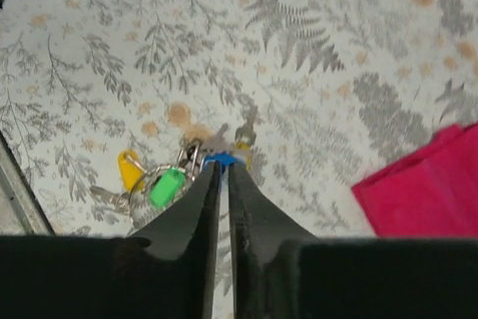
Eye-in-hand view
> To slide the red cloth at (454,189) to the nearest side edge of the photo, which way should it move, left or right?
right
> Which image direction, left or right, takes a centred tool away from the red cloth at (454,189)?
left
